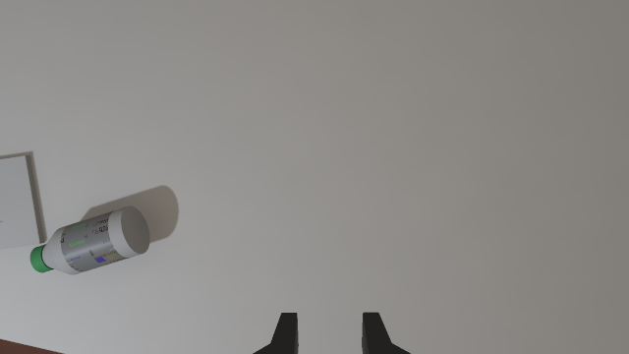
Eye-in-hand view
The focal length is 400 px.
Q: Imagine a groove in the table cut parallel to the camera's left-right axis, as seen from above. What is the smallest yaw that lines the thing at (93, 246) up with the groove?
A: 17°
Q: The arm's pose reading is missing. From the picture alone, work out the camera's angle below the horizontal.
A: 86°
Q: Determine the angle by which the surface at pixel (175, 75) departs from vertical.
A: 90°
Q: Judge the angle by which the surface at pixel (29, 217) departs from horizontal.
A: 1°
